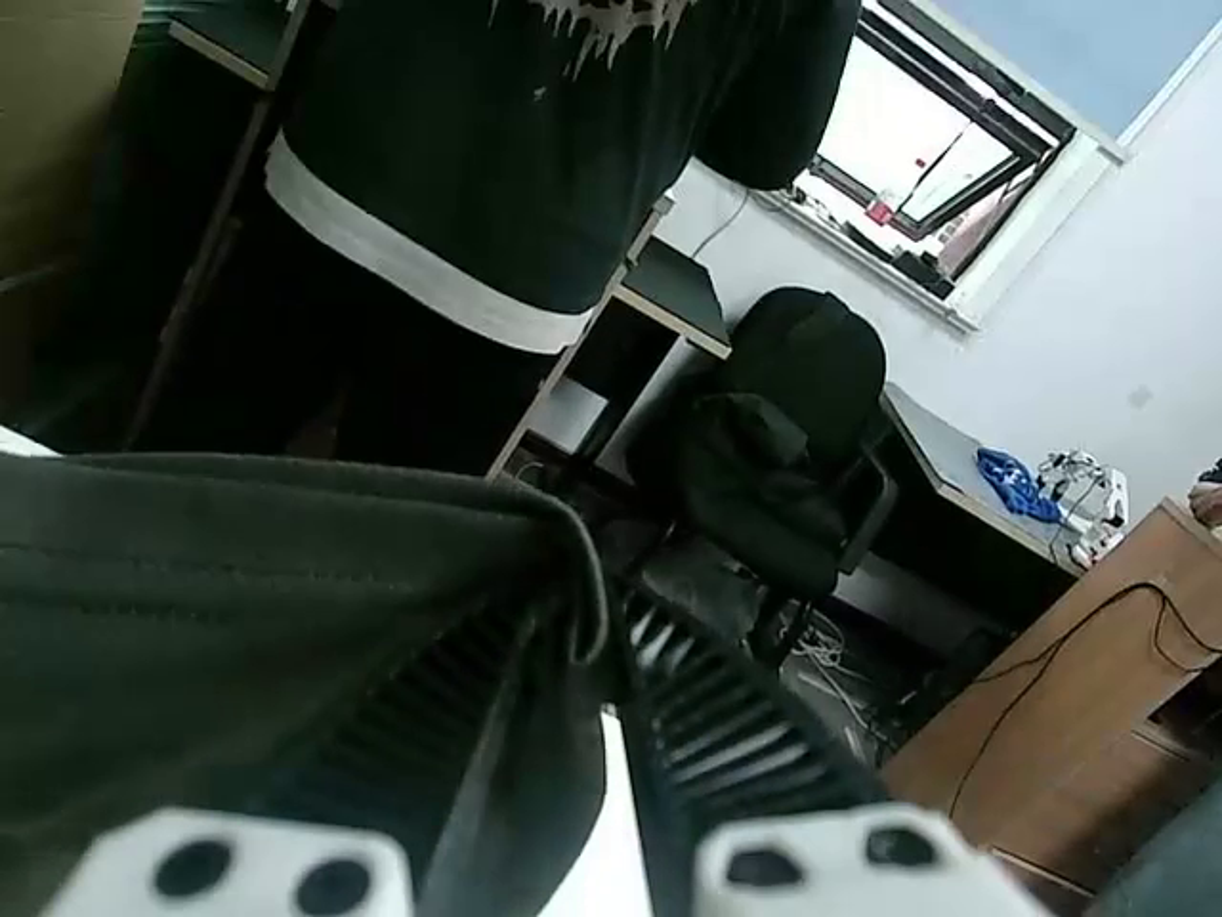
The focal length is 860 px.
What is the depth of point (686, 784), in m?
0.090
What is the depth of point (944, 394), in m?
2.323
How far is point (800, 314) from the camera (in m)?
2.066
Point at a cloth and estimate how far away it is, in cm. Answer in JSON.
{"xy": [1003, 469], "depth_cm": 210.1}
